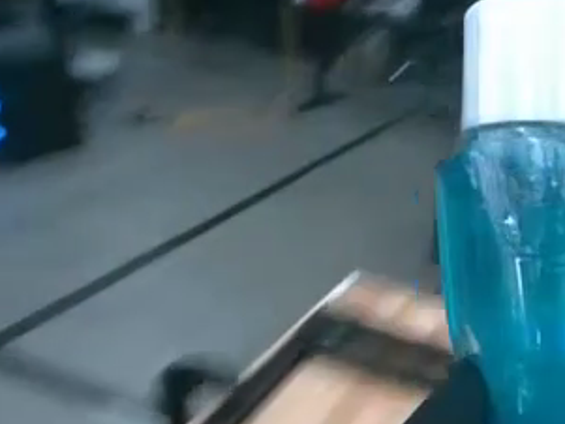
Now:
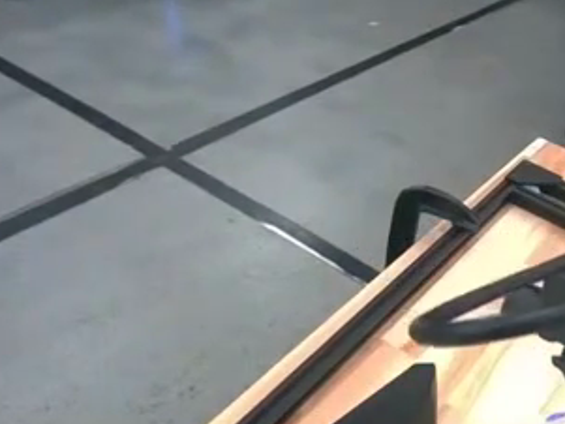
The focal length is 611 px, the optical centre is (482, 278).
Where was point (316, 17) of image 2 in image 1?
[159, 180]
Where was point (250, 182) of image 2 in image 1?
[81, 365]
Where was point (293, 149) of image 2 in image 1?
[133, 319]
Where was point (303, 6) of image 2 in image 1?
[145, 170]
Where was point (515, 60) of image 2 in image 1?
[372, 194]
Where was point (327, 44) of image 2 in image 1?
[172, 204]
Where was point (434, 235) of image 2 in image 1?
[200, 418]
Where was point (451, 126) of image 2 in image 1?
[310, 268]
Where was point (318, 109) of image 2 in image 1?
[162, 272]
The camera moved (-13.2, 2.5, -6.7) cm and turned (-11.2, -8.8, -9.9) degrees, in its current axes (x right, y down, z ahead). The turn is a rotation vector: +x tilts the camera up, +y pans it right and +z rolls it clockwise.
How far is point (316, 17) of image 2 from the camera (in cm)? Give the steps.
Same point in image 1: (159, 180)
Lens distortion: small
With the camera's turn undone = (159, 180) rotated by (11.2, 8.8, 9.9) degrees = (287, 16)
Parallax in x = 287 − 316 = -29 px
Pixels from centre = 287 − 482 = -195 px
Depth = (focal length × move right − pixels from centre × move ahead) / parallax = (611 × (-13.2) − (-195) × (-6.7)) / (-29) = (-8065.2 − 1306.5) / (-29) = -9371.7 / (-29) = 323.2 cm
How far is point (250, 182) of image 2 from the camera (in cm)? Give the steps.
Same point in image 1: (81, 365)
Lens distortion: too large to triangulate
Estimated depth ≈ 206.8 cm
